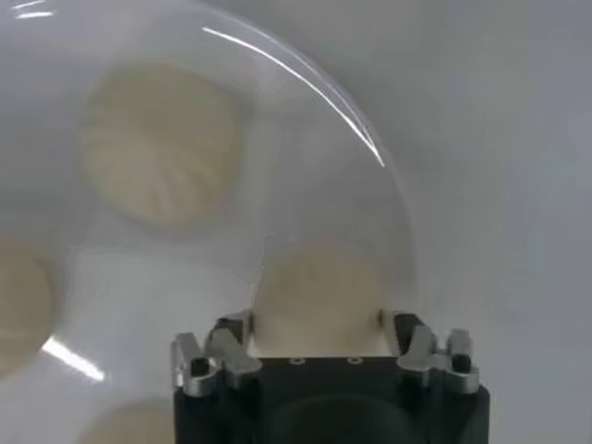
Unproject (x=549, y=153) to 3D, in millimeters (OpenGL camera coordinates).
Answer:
(184, 49, -286)

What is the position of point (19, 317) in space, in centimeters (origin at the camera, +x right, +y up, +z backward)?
(-16.3, -5.7, -23.3)

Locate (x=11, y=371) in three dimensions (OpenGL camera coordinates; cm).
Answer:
(-16.8, -8.8, -23.1)

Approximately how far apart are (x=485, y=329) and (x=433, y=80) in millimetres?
175

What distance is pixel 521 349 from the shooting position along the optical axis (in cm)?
28.3

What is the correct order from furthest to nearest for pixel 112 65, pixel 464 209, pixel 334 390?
pixel 464 209, pixel 112 65, pixel 334 390

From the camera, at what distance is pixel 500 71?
276 mm

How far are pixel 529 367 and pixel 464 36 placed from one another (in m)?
0.239

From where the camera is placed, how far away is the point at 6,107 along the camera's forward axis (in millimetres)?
235

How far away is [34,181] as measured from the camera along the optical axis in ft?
0.783

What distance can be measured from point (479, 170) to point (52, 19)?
11.29 inches

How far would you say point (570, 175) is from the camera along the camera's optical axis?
0.952 feet

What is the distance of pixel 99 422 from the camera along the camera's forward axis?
0.790 feet

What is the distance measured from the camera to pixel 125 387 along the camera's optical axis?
24.4 centimetres

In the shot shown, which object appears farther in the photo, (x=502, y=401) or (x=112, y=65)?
(x=502, y=401)

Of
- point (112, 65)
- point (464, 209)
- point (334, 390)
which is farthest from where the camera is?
point (464, 209)

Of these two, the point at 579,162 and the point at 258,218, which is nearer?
the point at 258,218

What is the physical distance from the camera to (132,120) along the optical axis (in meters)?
0.238

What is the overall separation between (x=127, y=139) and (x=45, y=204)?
0.211 feet

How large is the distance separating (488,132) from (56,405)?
1.087 ft

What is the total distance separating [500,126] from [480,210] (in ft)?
0.201

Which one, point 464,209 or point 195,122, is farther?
point 464,209

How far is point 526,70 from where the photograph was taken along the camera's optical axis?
0.281 metres
